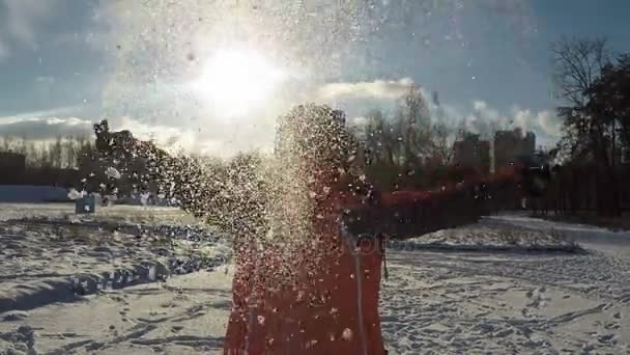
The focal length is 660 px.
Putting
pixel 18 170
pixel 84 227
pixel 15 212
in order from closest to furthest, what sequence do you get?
pixel 84 227 → pixel 15 212 → pixel 18 170

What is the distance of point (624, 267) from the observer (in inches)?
488

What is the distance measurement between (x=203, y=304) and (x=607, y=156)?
115 feet

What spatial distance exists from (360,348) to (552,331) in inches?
176

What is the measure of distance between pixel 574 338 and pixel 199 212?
14.6ft

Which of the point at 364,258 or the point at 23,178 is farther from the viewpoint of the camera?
the point at 23,178

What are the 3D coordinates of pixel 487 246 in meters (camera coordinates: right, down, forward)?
(4.12, 1.64, 15.74)

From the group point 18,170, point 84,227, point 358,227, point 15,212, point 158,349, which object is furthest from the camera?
point 18,170

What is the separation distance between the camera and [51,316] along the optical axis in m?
6.25

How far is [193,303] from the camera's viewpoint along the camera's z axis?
7.28m

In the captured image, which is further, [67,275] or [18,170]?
[18,170]

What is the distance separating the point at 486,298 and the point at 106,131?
607cm

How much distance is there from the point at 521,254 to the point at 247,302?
42.5ft

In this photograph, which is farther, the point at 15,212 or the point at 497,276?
the point at 15,212

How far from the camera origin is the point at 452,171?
2141 mm

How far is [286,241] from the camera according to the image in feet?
8.31

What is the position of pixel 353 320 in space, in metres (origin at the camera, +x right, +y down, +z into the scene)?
(0.14, 0.52, 2.43)

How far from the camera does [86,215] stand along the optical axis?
955 inches

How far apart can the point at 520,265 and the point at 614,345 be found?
664 cm

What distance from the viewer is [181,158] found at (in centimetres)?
309

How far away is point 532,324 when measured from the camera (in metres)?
6.57

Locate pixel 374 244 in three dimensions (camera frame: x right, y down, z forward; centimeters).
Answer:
(21, 24, 234)

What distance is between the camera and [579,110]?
38.1 meters
